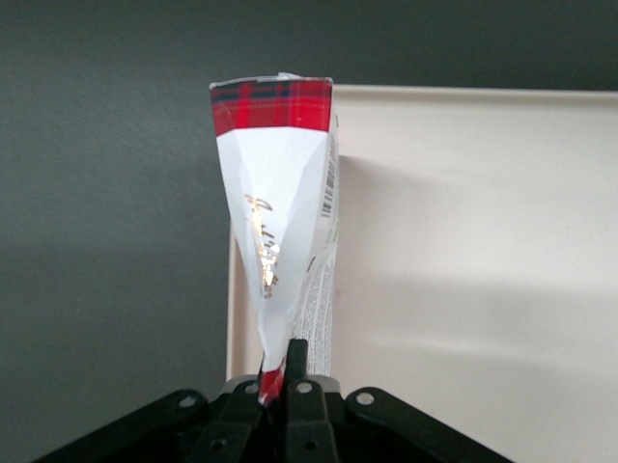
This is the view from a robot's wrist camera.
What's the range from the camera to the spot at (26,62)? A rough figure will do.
25 cm
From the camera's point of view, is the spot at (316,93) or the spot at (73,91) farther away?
the spot at (73,91)
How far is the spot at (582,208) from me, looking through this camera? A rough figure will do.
23 cm
